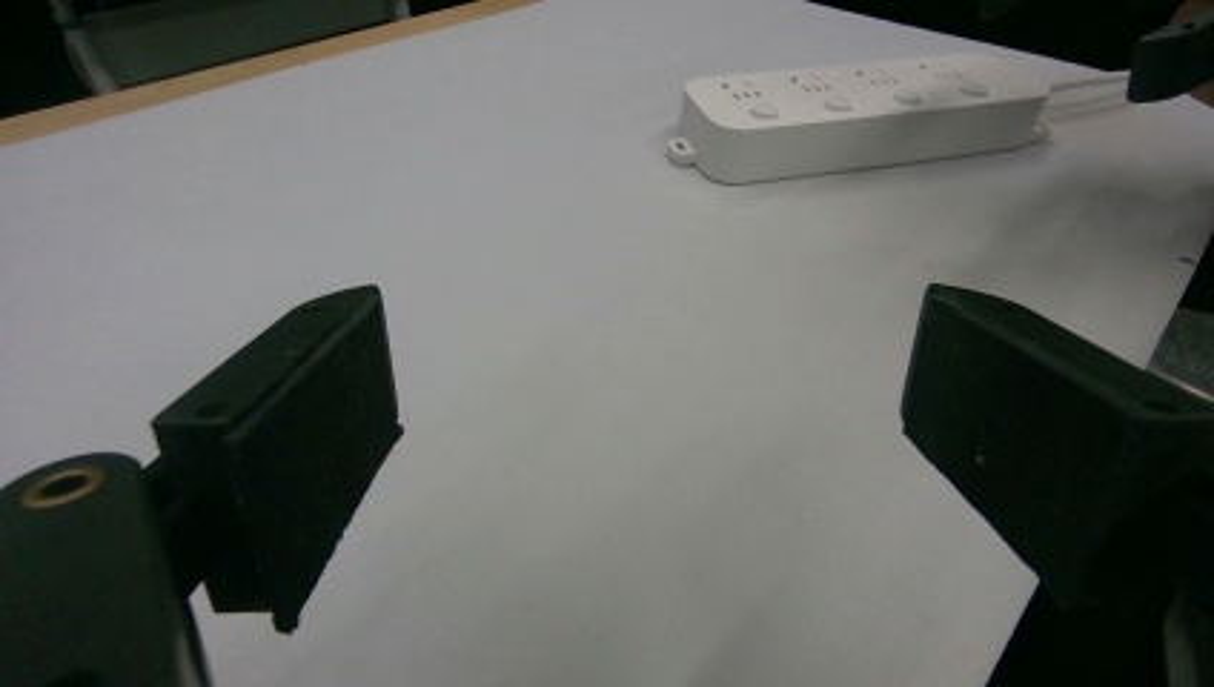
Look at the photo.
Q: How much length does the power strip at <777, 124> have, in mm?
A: Maybe 199 mm.
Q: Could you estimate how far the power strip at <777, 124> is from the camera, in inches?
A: 12.1 in or so.
